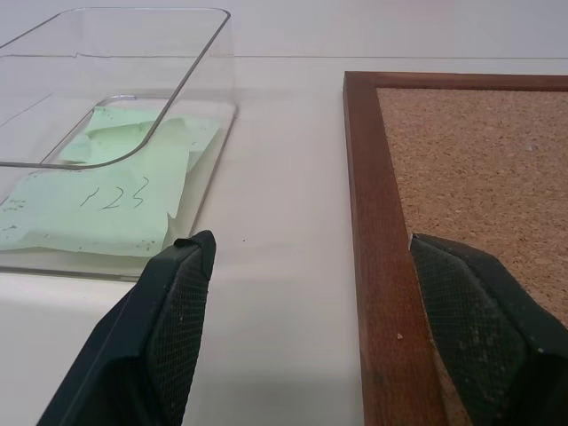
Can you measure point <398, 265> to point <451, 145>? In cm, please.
About 8.6 centimeters
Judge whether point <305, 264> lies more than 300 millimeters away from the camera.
No
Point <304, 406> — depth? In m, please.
About 0.099 meters
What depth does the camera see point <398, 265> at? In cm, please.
About 12.4 centimeters
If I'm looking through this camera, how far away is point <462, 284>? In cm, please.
About 7.4 centimeters
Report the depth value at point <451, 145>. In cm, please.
About 17.5 centimeters
